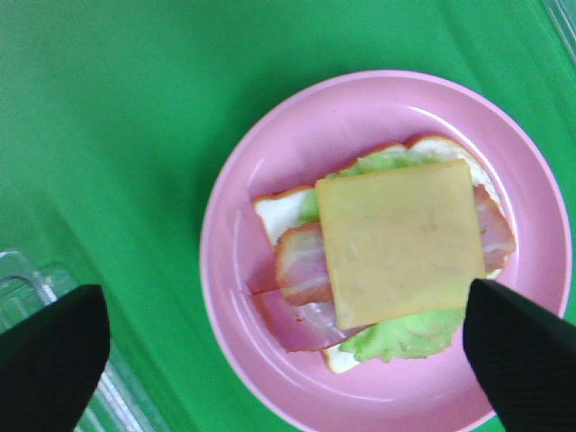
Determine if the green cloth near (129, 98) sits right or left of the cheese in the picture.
left
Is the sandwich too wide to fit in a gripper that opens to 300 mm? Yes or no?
no
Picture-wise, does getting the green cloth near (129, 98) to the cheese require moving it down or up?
down
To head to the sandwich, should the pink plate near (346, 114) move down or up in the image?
down
